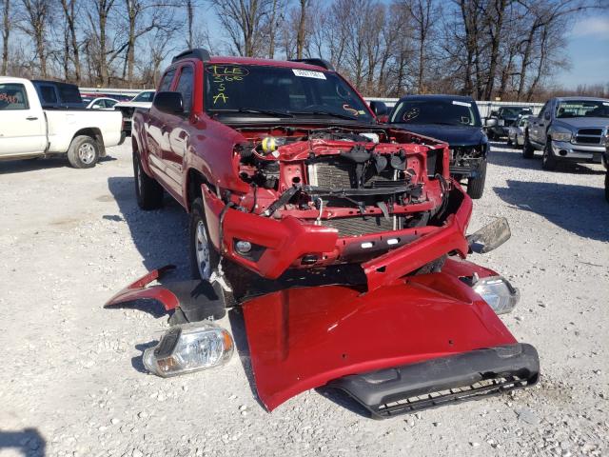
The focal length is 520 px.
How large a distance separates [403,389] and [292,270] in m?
1.36

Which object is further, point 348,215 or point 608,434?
point 348,215

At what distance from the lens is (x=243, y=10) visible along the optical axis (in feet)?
124

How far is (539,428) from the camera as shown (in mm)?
2746

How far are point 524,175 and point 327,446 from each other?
1050 centimetres

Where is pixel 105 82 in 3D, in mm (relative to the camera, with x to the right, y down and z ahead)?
(-14320, -10493, 37406)

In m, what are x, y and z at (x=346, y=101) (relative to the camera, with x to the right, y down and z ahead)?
(0.42, -1.25, 5.13)

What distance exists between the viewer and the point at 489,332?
324cm

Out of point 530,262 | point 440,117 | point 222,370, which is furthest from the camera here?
point 440,117

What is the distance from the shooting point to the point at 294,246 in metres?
2.99

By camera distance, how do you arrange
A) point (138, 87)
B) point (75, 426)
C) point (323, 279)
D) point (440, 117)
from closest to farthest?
1. point (75, 426)
2. point (323, 279)
3. point (440, 117)
4. point (138, 87)

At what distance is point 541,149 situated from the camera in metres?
13.5

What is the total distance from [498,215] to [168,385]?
5927 millimetres

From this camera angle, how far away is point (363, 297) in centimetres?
351

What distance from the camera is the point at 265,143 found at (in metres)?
3.33

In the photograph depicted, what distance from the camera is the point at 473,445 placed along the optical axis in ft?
8.57

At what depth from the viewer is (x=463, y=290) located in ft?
11.9

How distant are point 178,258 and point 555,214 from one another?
5.69 m

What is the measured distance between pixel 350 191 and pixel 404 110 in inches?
282

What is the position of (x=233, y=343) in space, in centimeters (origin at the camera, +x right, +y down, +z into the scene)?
(-44, 71, 324)

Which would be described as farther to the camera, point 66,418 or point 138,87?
point 138,87

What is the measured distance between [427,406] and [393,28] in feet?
140

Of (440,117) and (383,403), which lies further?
(440,117)
